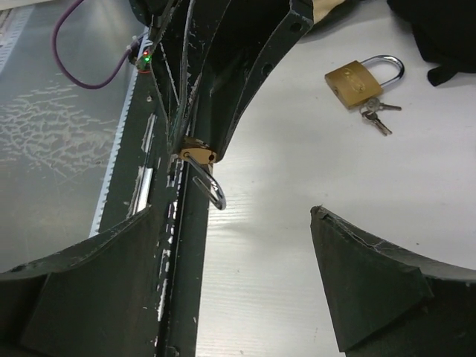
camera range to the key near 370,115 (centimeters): 38.1
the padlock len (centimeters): 10.3
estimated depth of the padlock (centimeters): 39.7
